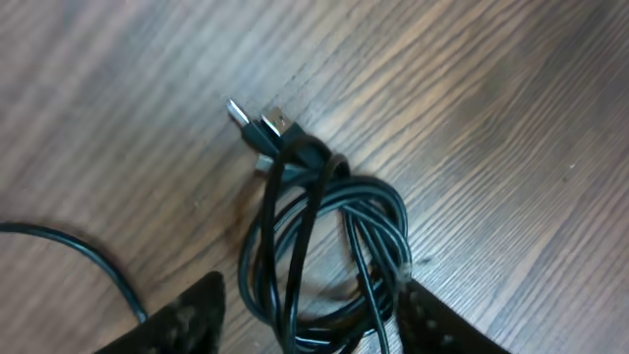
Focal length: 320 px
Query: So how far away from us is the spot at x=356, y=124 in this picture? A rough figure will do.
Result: about 18 cm
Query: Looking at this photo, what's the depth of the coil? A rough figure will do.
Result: about 18 cm
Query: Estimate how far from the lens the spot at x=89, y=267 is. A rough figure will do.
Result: about 16 cm
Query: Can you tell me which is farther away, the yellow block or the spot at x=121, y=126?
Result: no yellow block in view
